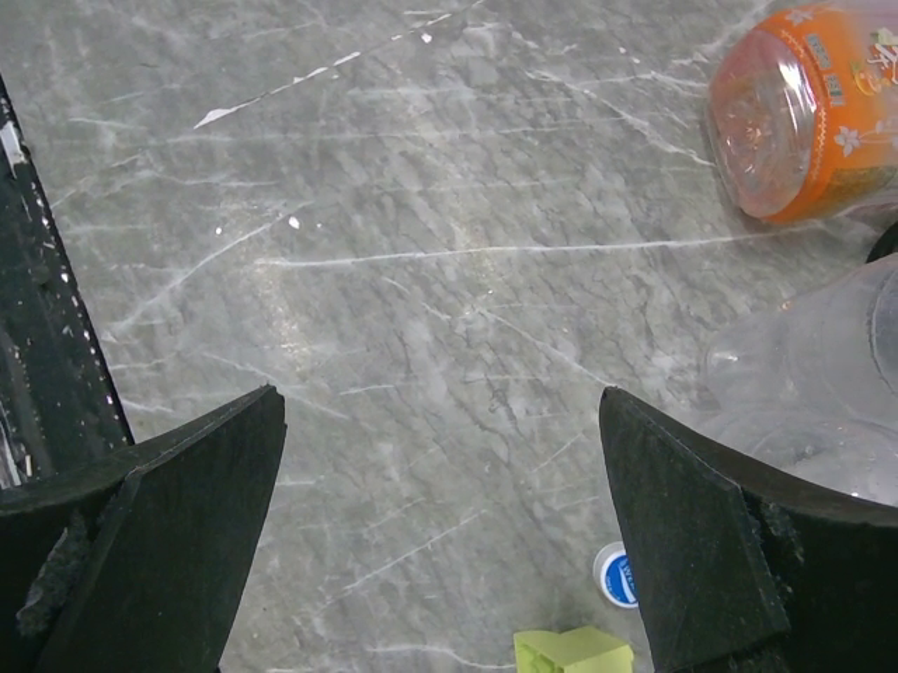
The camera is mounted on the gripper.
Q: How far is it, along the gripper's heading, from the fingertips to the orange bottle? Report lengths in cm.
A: 16.4 cm
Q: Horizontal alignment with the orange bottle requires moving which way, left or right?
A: right
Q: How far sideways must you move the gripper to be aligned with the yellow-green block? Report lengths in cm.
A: right 6.5 cm
